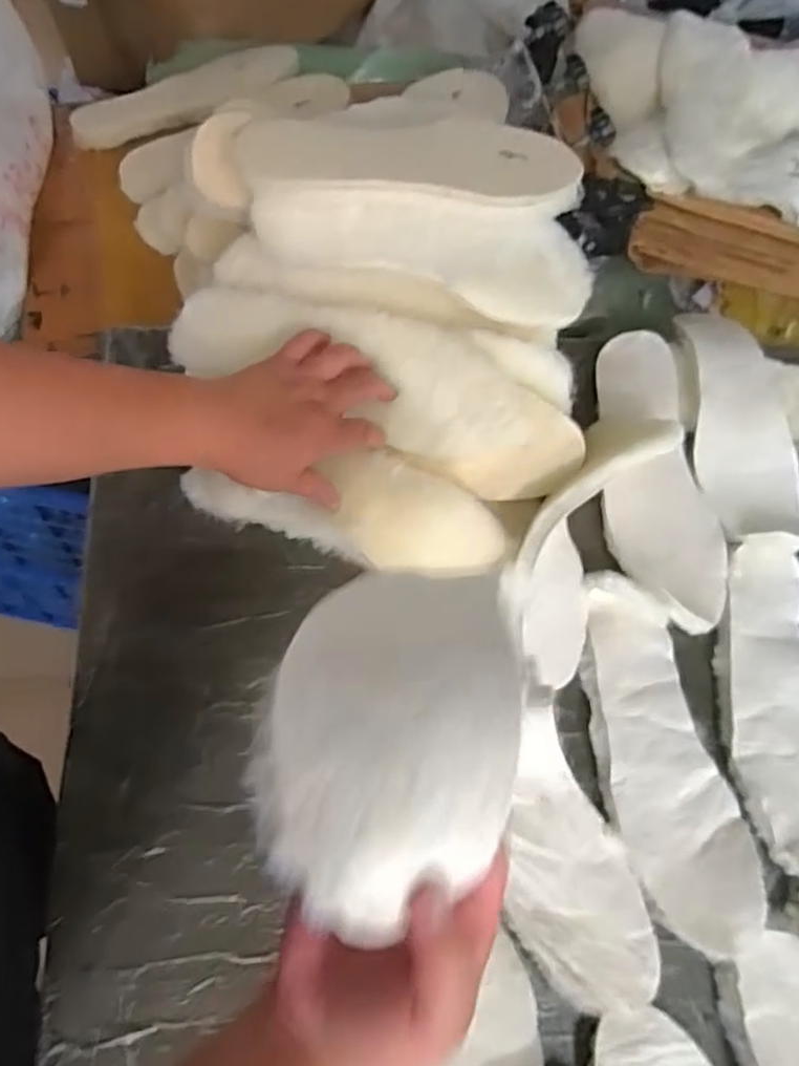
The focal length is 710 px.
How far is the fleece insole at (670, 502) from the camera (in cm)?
62.3
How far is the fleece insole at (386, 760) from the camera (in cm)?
27.2
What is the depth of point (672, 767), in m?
0.535
